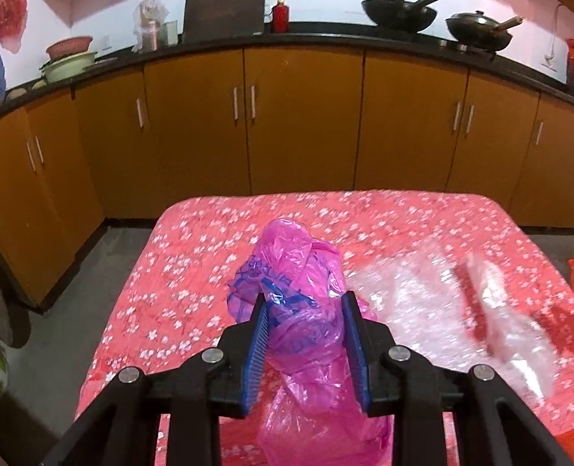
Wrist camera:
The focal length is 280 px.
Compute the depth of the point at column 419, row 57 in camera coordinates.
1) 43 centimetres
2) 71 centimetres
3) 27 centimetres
2
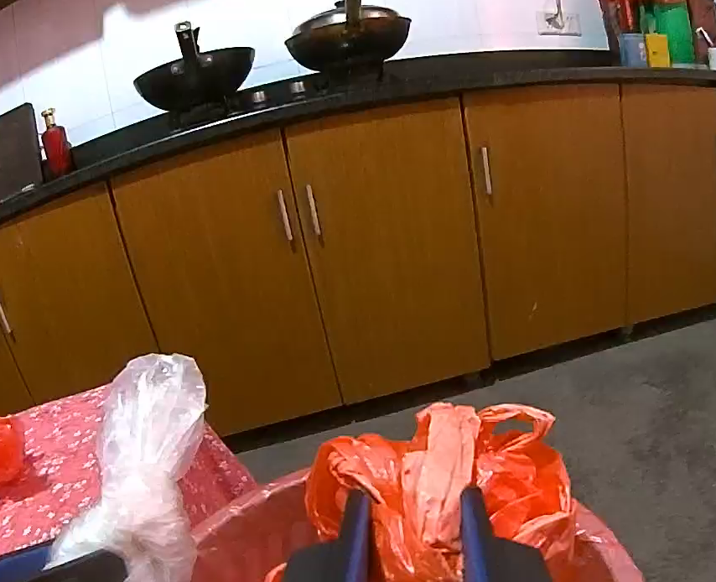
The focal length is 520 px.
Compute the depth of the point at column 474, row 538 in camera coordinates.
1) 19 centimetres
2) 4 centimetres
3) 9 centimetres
3
